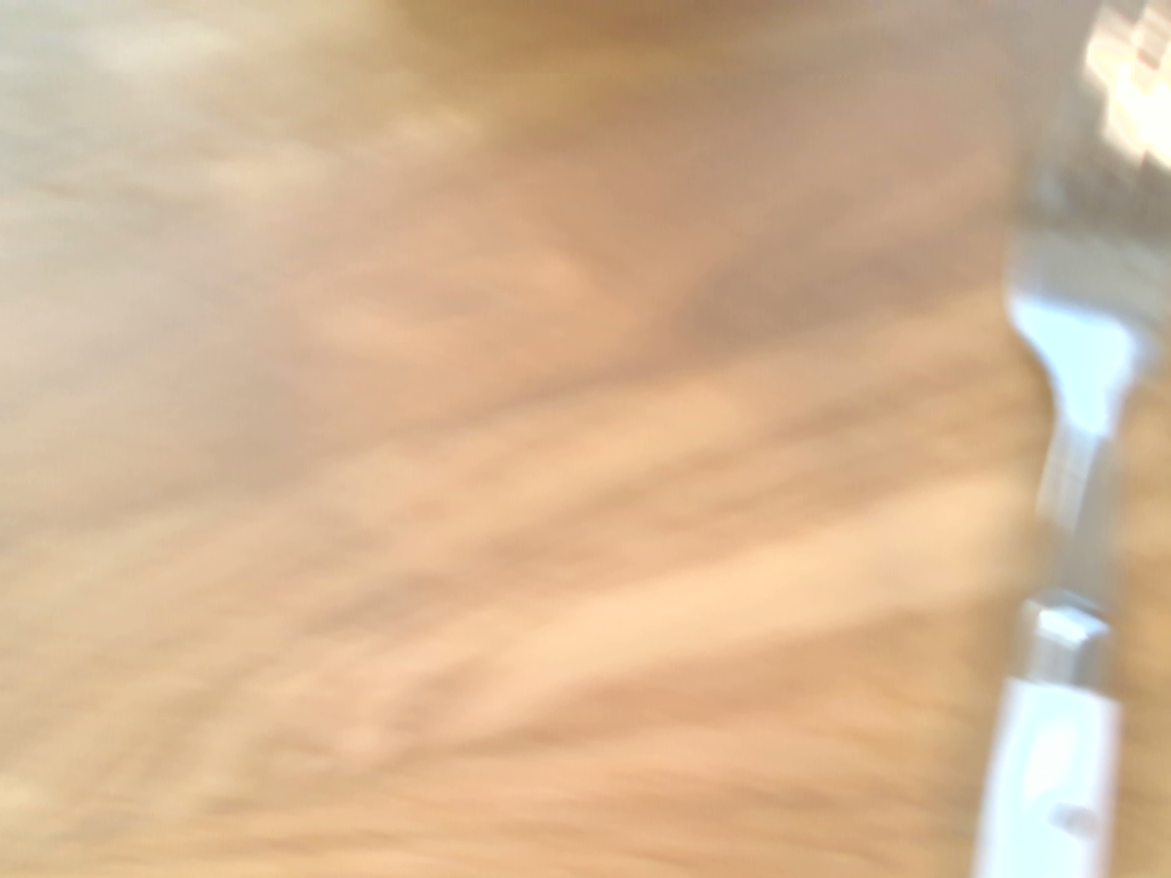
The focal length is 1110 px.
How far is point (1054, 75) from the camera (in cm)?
18.8
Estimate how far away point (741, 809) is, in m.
0.18
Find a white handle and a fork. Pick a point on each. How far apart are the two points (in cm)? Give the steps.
White handle: pixel (1047, 814), depth ≈ 17.7 cm
Fork: pixel (1091, 242), depth ≈ 18.6 cm
Offset in the image plane ≈ 9.3 cm
Depth offset = 18.6 − 17.7 = 0.9 cm
Total distance = √(offset in the image plane² + depth offset²) = √(9.3² + 0.9²) = 9.3 cm
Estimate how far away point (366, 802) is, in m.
0.18
